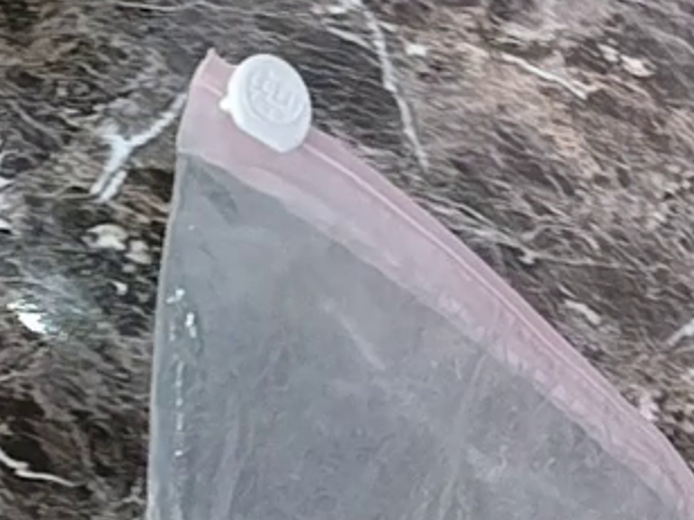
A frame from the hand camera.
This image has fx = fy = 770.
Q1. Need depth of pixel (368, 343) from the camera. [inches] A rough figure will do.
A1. 12 in or so.

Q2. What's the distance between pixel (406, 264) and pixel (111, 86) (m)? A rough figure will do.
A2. It's about 0.15 m.

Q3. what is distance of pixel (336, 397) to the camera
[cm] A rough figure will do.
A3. It's roughly 28 cm from the lens.

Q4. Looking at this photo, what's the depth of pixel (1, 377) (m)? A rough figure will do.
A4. It's roughly 0.27 m from the lens.

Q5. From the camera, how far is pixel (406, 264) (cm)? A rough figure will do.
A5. Maybe 31 cm.

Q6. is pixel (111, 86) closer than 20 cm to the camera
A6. nope

